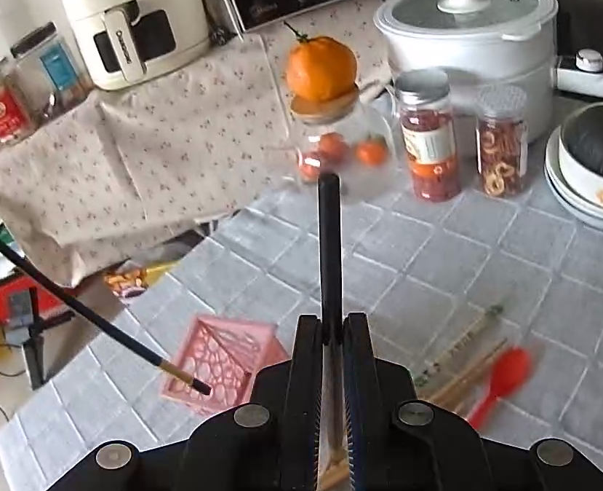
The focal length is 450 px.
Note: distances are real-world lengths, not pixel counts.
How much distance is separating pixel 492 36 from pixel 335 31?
0.33 meters

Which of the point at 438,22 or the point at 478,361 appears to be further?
the point at 438,22

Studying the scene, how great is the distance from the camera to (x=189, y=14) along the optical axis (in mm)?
644

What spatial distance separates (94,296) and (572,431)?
991mm

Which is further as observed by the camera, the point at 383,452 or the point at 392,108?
the point at 392,108

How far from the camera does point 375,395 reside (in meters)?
0.09

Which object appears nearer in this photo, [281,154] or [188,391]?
[188,391]

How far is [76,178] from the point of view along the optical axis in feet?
2.42

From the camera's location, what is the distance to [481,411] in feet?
1.08

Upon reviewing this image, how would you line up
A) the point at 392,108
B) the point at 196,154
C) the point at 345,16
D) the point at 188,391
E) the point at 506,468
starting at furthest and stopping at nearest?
the point at 196,154
the point at 345,16
the point at 392,108
the point at 188,391
the point at 506,468

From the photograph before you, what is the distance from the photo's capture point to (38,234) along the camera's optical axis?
776 millimetres

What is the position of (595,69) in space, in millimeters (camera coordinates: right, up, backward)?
(345, 204, -416)

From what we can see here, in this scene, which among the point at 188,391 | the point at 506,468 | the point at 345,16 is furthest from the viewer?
the point at 345,16

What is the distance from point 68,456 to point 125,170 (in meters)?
0.50

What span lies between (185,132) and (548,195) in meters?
0.58

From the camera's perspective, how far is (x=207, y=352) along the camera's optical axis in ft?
1.22

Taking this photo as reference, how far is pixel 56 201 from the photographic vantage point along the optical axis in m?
0.76

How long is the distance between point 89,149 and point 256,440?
2.487 ft

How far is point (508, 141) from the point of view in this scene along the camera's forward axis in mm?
433

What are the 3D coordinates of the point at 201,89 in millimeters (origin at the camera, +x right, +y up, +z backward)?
(-166, 250, -689)

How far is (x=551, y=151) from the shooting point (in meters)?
0.44

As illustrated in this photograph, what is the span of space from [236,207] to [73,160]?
0.31 m

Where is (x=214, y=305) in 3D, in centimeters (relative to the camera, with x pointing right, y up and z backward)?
(-9.9, -6.9, -50.4)
